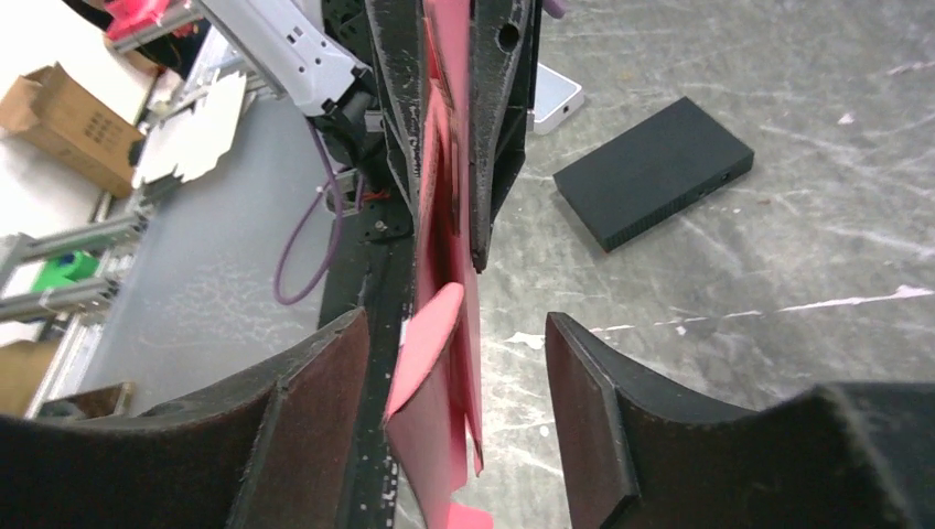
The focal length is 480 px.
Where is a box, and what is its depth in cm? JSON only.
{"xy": [53, 115], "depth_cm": 211.8}
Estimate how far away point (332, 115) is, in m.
0.480
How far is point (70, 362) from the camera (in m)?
0.673
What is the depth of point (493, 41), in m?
0.167
